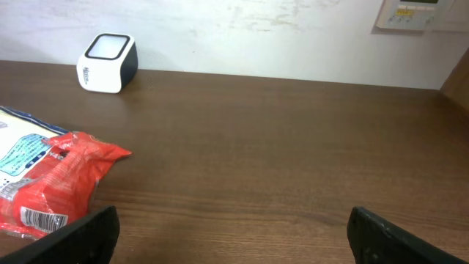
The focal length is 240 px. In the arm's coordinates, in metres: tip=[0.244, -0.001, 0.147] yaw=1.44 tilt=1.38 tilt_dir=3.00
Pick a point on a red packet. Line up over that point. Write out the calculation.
Red packet: pixel (44, 192)
Where the gripper would land: below the image
Gap right in the image ~ -0.174 m
Gap up in the image ~ 0.091 m
Image right, in the arm's axes = (cos(yaw), sin(yaw)) = (cos(1.44), sin(1.44)) = (0.130, 0.991)
Image up, in the arm's axes = (-sin(yaw), cos(yaw)) = (-0.991, 0.130)
Move = gap right * image right + gap up * image up = -0.174 * (0.130, 0.991) + 0.091 * (-0.991, 0.130) = (-0.113, -0.161) m
New position = tip + move = (0.244, -0.001) + (-0.113, -0.161) = (0.131, -0.162) m
Length of the move = sqrt((-0.113)**2 + (-0.161)**2) = 0.197 m
Lined up before moving (within 0.02 m)? 0.197 >= 0.02, so no
